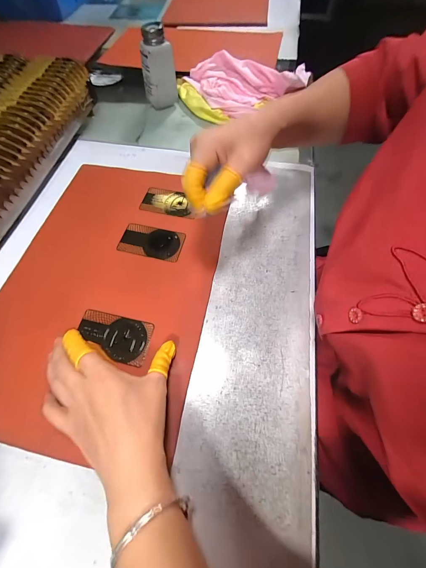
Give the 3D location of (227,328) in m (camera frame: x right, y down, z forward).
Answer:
(0.014, 0.049, 0.312)

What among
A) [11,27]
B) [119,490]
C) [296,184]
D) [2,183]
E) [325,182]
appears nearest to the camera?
[119,490]

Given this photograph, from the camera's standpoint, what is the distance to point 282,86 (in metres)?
0.509

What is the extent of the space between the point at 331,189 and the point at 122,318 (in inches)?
51.54

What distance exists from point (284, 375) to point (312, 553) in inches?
5.12

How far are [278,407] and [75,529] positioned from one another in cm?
20.3

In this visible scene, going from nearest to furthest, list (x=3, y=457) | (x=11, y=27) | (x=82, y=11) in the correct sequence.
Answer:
(x=3, y=457), (x=11, y=27), (x=82, y=11)

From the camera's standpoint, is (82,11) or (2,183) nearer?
(2,183)

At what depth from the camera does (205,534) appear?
232 mm

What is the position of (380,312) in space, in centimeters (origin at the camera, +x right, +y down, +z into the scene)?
(12.2, 2.0, 20.9)

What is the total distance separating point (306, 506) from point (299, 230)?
0.295m

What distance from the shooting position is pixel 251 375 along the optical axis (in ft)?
0.951

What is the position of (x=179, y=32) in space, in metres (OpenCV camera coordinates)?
(-0.096, -0.691, 0.666)

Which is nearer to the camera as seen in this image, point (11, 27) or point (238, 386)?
point (238, 386)

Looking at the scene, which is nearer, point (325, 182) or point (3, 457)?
point (3, 457)

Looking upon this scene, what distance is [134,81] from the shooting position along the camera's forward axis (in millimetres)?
597

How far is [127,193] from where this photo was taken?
404mm

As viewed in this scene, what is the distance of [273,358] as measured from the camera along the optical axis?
11.72 inches

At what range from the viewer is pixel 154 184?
0.404 meters

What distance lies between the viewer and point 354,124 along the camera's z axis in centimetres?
31.3

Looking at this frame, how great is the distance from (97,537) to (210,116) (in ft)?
1.981

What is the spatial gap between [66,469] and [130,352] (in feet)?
0.374

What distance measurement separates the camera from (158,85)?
18.82 inches
